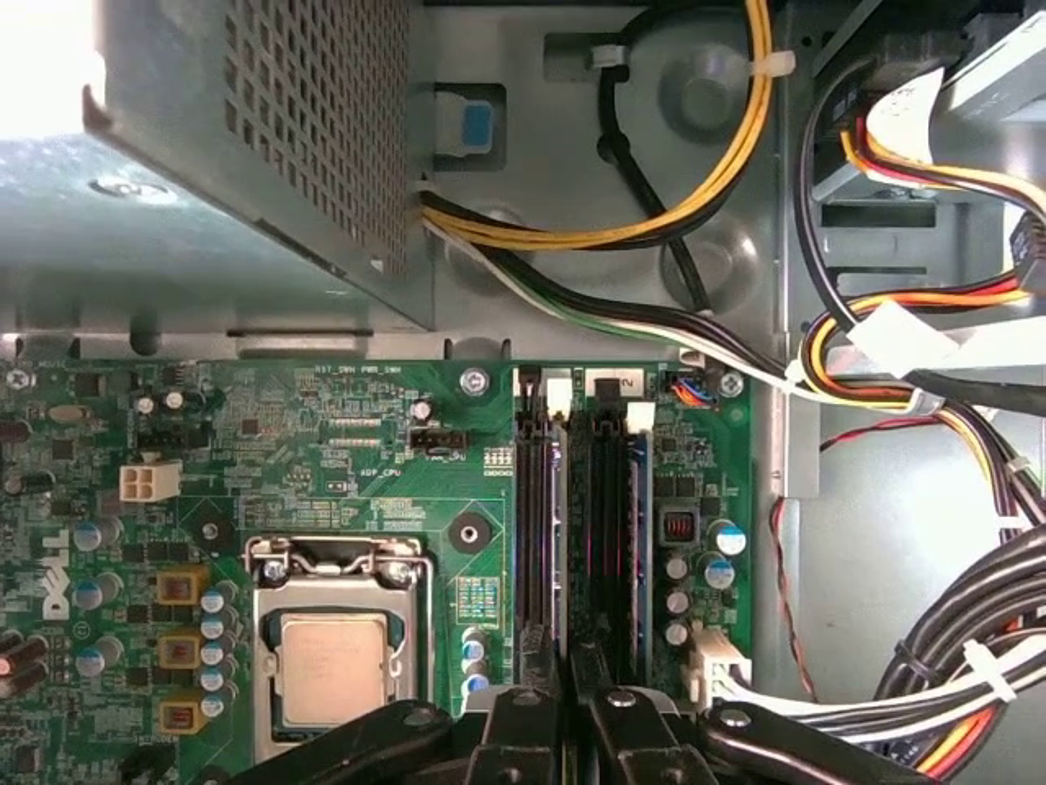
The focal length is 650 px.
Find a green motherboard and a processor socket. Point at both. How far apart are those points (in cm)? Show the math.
Green motherboard: at (329, 444), depth: about 18.7 cm
Processor socket: at (335, 656), depth: about 18.2 cm
Gap in the image plane: about 6.0 cm
Depth gap = 18.7 - 18.2 = 0.5 cm
Total distance = sqrt(gap in the image plane^2 + depth gap^2) = sqrt(6.0^2 + 0.5^2) = 6.0 cm
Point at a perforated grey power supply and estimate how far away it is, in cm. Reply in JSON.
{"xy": [247, 148], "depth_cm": 6.8}
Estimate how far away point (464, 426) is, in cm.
18.7
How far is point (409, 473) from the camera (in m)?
0.19
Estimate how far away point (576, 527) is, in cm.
17.3
